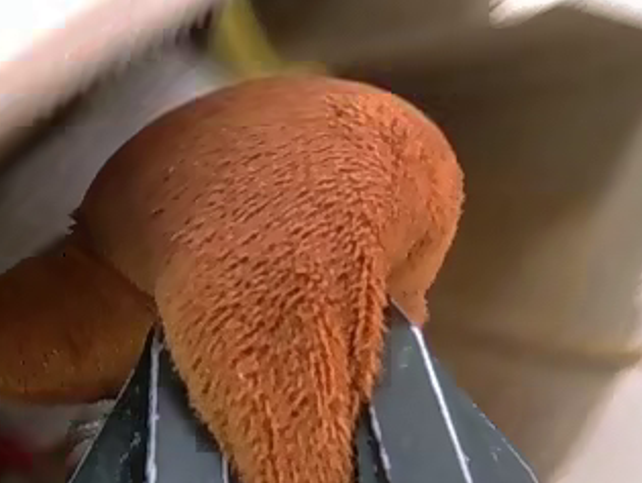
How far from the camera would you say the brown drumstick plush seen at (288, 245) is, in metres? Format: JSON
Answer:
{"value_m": 0.074}
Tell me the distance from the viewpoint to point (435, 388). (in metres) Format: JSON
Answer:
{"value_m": 0.075}
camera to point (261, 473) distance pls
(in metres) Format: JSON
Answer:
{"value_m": 0.064}
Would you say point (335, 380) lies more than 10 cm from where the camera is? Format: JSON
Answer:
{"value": false}
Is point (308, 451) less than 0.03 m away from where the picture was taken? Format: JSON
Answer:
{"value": false}
